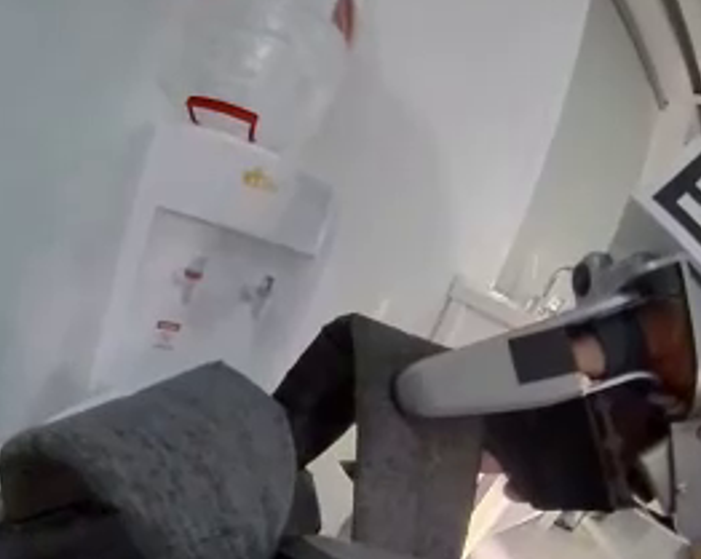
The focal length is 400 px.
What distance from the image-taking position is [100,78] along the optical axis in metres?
0.58

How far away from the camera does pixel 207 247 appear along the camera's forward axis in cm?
48.0

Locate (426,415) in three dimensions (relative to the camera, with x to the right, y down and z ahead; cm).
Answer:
(3.5, 5.8, 17.4)

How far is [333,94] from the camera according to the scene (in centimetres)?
60.5

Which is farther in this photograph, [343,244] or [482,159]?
[482,159]

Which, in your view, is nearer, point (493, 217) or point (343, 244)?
point (343, 244)

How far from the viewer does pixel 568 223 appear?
1703mm

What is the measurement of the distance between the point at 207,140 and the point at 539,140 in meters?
1.26

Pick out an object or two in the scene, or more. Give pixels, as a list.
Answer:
- water dispenser [223,244]
- grey strap [188,485]

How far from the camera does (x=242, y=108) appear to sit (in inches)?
20.21

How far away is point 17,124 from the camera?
50.8 cm

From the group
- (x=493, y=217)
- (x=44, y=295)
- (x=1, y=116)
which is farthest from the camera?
(x=493, y=217)

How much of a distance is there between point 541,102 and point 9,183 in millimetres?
1490

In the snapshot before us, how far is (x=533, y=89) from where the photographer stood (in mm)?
1275

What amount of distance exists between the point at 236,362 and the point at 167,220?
9.38 inches

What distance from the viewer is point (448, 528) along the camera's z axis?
0.17m

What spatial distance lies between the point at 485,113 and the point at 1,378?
1372 millimetres

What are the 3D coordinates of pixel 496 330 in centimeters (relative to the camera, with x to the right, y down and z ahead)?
(40.6, 13.3, 114.3)
